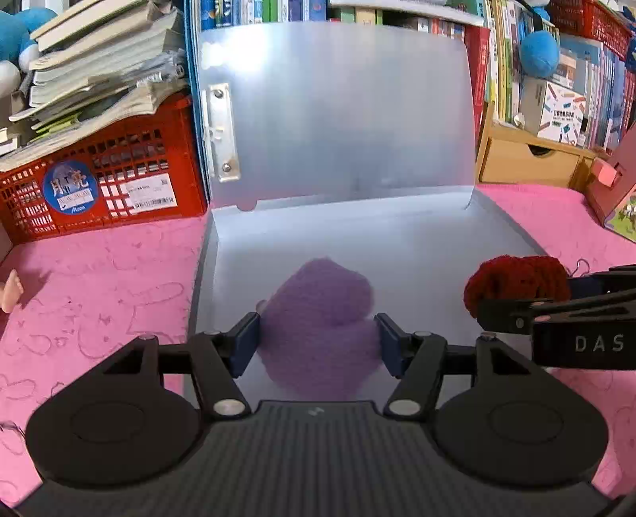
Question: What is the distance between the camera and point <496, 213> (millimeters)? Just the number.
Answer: 281

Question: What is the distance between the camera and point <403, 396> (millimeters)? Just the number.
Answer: 65

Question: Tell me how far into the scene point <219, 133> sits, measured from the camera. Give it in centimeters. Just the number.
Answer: 26.0

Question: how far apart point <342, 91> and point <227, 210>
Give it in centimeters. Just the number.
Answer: 17.0

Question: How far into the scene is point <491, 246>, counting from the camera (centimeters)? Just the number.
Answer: 26.9

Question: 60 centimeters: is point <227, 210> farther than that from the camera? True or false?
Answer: false

